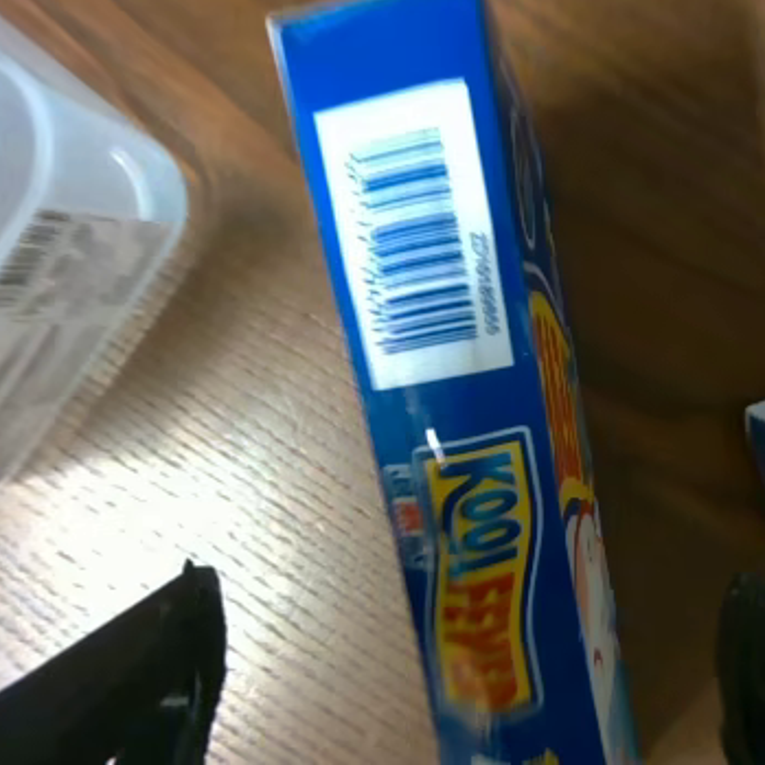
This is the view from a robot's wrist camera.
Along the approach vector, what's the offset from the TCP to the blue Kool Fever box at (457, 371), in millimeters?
6 millimeters

